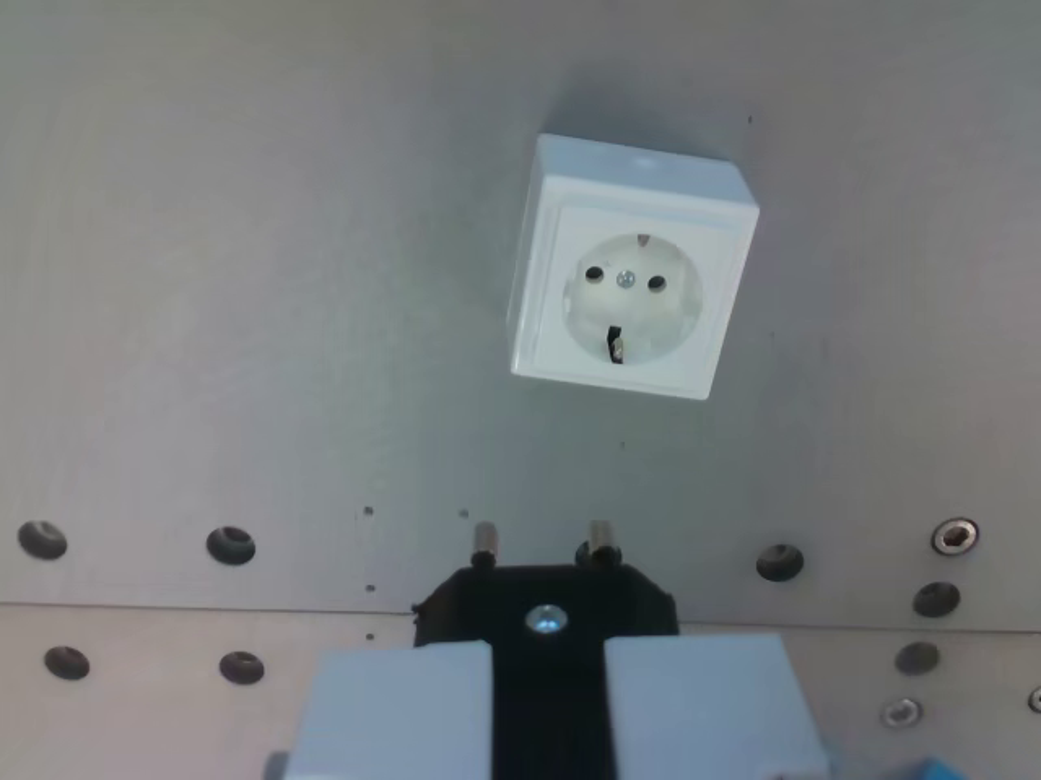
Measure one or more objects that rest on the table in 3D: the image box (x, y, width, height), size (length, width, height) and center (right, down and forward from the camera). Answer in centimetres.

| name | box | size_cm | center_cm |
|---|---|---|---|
| white power socket | [509, 135, 249, 265] | [6.0, 6.0, 5.2] | [3.0, -3.9, 29.7] |

